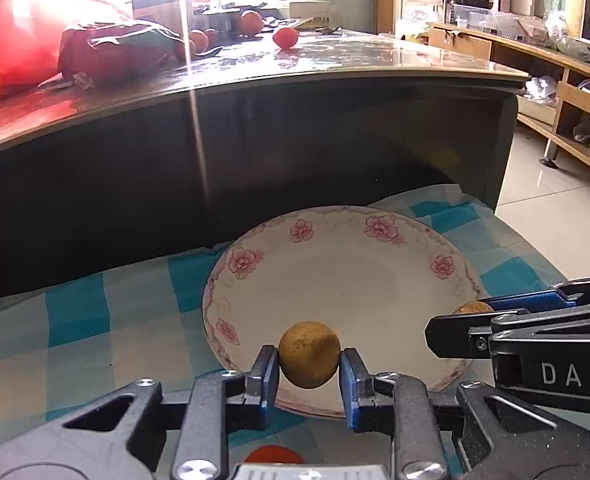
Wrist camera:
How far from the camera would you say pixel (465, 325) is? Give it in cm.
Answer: 13.5 centimeters
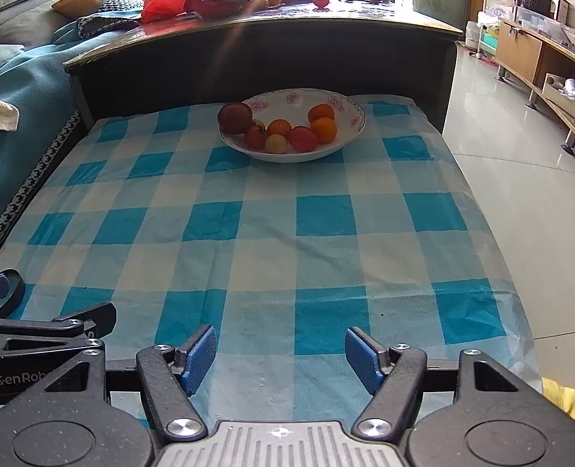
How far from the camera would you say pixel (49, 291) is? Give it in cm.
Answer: 26.0 centimeters
